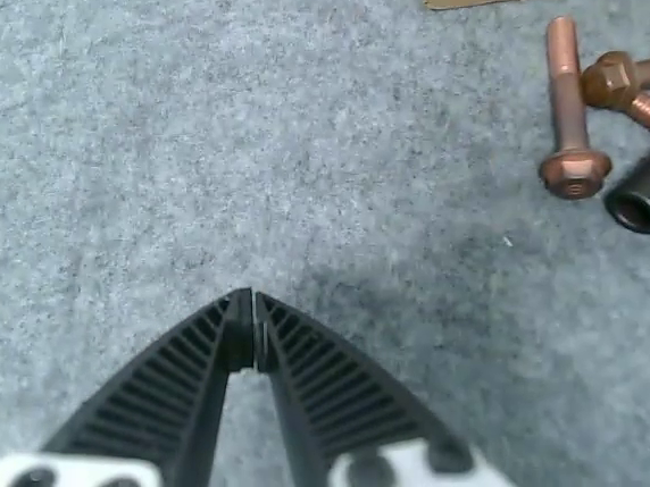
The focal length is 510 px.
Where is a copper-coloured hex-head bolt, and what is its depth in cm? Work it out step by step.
Location: (616, 78)
Edges: (611, 109), (620, 51)
Size in pixels = √((620 − 611)² + (109 − 51)²) = 59 px
Actual size ≈ 2.0 cm
Distance = focal length × actual size ÷ size in pixels = 510 × 2.0 ÷ 59 = 17.3 cm
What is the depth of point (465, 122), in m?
0.19
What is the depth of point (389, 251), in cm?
17.5
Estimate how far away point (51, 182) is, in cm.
19.8
